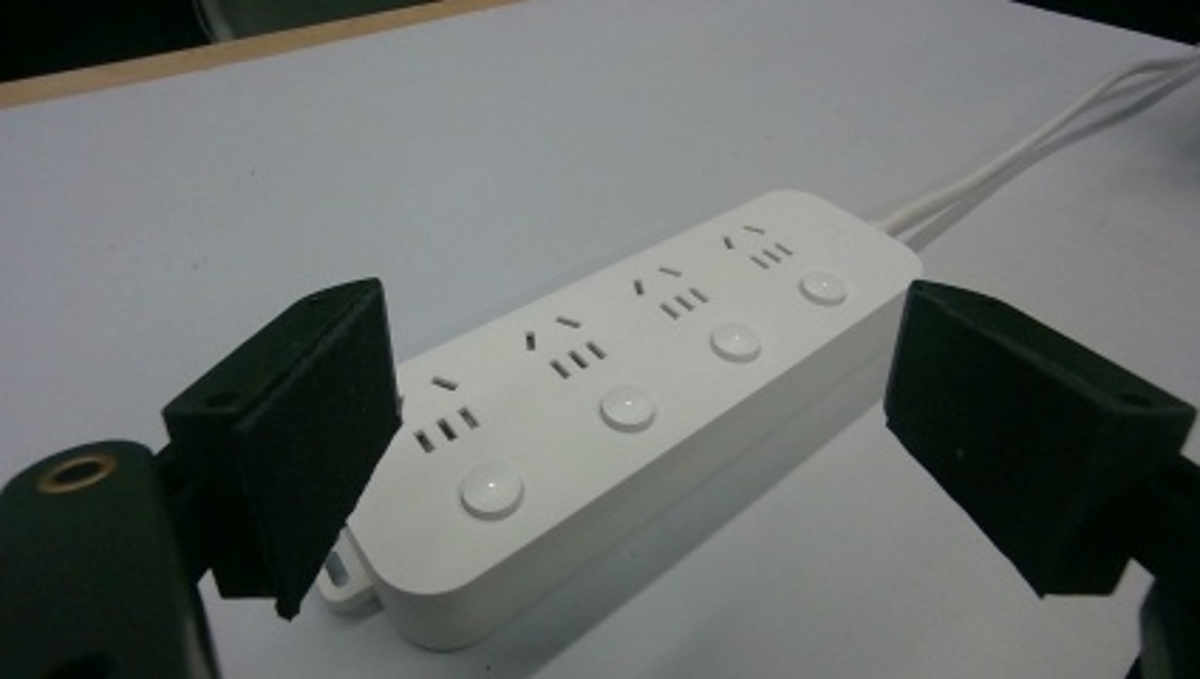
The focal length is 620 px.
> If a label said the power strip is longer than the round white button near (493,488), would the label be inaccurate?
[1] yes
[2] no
2
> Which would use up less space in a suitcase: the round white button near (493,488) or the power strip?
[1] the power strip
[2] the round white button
2
